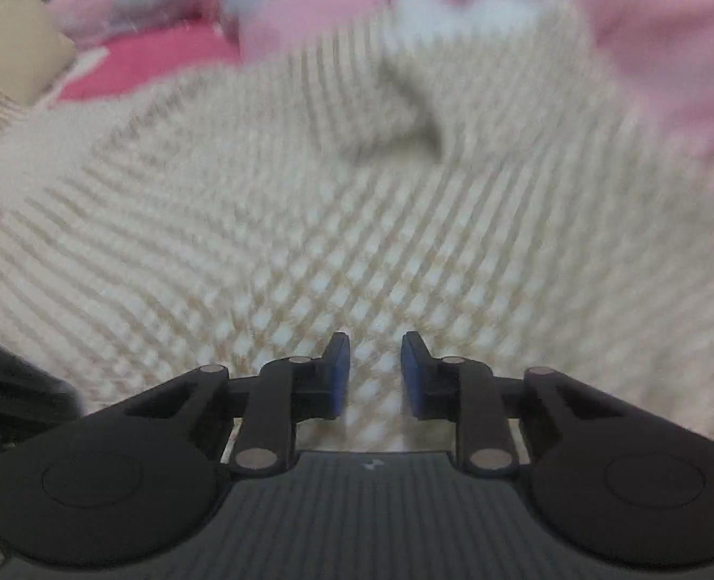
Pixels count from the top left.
The range from the camera to the spot at pixel <109, 280> is 20 centimeters.
The depth at the spot at pixel <631, 193> is 13 centimeters.
In the comparison between the spot at pixel <653, 67> and the spot at pixel <283, 498>, the closer to the camera is the spot at pixel <283, 498>.
The real-world distance between the spot at pixel <681, 183> and the spot at pixel <481, 8> is approximately 15 centimeters.
The straight-line distance between the spot at pixel <653, 67> and the spot at pixel <631, 193> is 9 centimeters.
The depth of the spot at pixel <681, 183> is 12 centimeters.
The distance from the camera to the spot at pixel <481, 8> exceeds that to the spot at pixel <692, 157> by 5 centimeters.
The Euclidean distance from the spot at pixel <283, 498> to the spot at pixel <109, 280> measures 20 centimeters.
